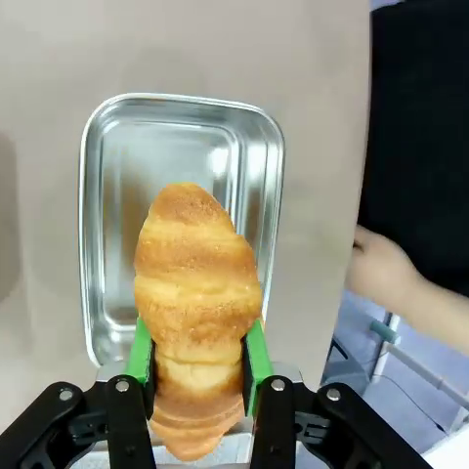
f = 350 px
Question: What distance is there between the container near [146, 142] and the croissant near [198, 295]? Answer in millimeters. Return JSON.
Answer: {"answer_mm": 161}

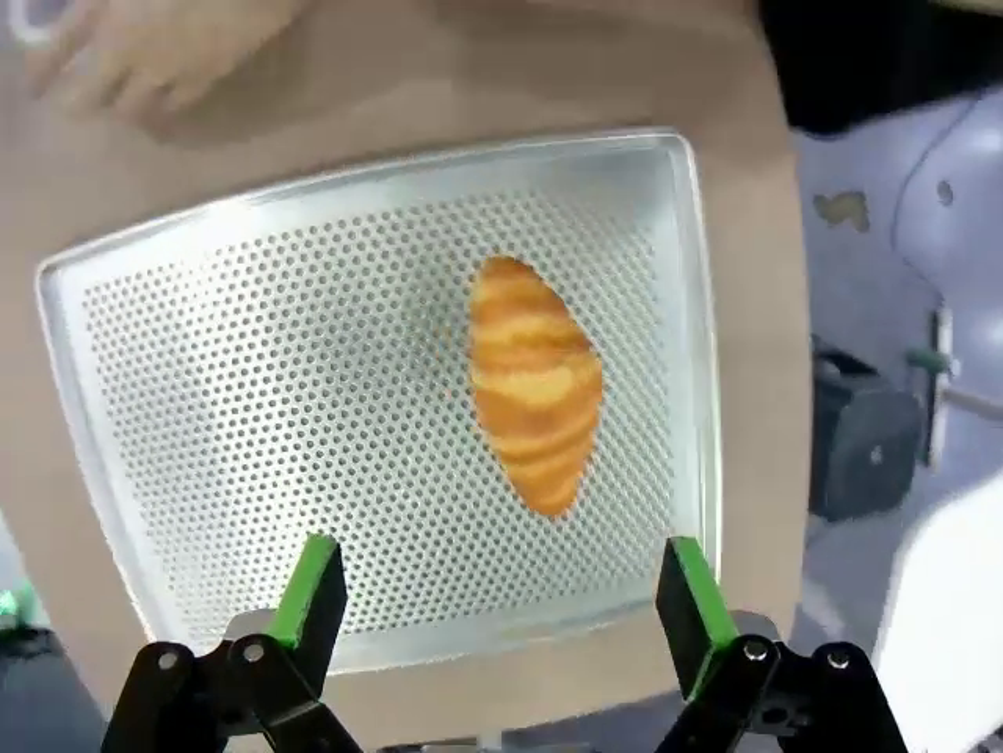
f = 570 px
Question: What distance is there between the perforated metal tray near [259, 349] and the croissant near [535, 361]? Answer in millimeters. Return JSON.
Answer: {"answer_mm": 155}

